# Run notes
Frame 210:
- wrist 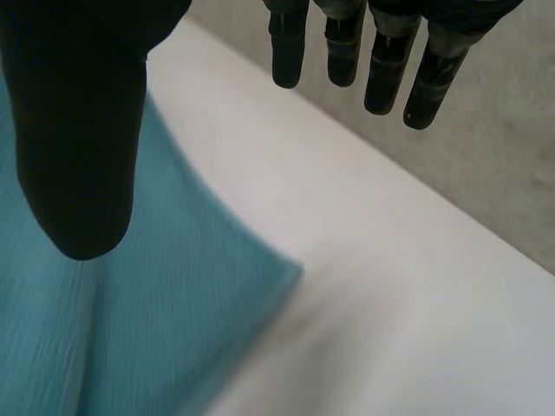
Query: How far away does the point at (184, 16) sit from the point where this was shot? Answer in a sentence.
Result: In this image, the depth of the point at (184, 16) is roughly 93.7 cm.
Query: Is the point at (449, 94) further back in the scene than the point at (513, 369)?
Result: yes
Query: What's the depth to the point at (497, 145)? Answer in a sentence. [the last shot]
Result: The z-distance from the camera to the point at (497, 145) is 56.4 cm.
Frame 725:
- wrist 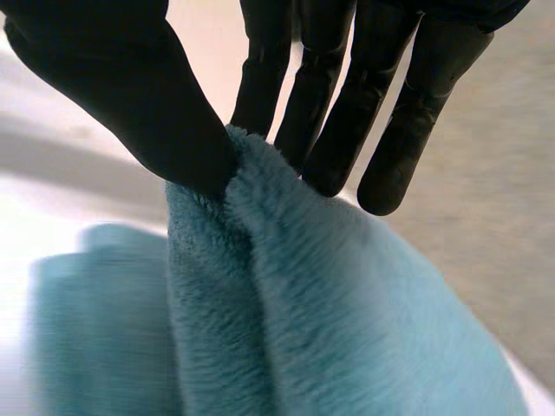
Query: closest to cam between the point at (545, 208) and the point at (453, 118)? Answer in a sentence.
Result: Weighing the point at (545, 208) against the point at (453, 118) for camera distance, the nearer is the point at (545, 208).
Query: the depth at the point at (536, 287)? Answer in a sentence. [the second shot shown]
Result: The point at (536, 287) is at a depth of 51.1 cm.
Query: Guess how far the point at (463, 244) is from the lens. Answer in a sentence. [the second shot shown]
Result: Seen from the camera, the point at (463, 244) lies at a depth of 59.8 cm.
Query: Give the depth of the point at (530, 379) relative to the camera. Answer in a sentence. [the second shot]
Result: Judging by eye, the point at (530, 379) is 48.4 cm from the camera.
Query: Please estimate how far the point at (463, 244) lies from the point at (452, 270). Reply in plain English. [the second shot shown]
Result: Straight-line distance, the point at (463, 244) to the point at (452, 270): 5.0 cm.
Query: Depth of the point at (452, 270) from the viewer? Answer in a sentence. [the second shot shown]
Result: The depth of the point at (452, 270) is 60.4 cm.
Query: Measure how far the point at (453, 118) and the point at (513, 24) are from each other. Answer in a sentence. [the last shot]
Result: distance from the point at (453, 118) to the point at (513, 24) is roughly 18.3 cm
